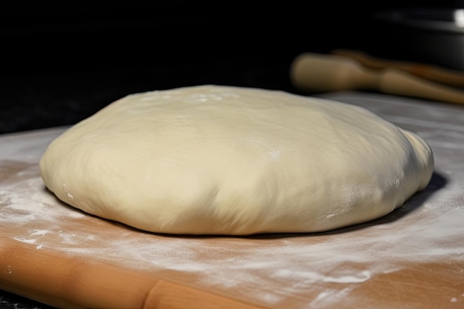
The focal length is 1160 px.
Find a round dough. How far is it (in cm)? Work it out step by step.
Position in the image: (236, 162)
Opposite edges: (40, 162), (431, 165)
Apparent size = sqrt((431 - 40)^2 + (165 - 162)^2) = 391 px
Actual size ≈ 24.0 cm
Distance = focal length * actual size / apparent size = 1160 * 24.0 / 391 = 71.2 cm
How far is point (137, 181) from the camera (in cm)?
69.0
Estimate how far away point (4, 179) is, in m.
0.78
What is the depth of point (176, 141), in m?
0.71
